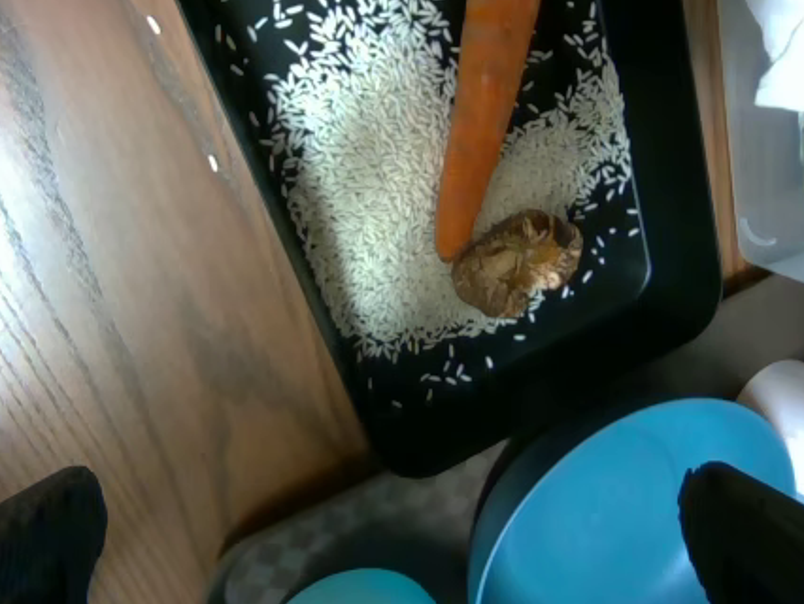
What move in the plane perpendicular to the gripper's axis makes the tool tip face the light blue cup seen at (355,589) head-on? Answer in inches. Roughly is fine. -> left: 1, down: 8
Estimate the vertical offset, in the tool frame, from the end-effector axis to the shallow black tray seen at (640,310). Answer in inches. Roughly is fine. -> down: 3
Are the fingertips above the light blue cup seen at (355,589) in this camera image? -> yes
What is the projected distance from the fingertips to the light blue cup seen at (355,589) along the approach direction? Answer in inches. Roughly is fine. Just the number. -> 5
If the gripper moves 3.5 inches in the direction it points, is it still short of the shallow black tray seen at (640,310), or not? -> yes
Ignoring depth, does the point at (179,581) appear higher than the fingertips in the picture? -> no
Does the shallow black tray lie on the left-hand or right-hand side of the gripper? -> right
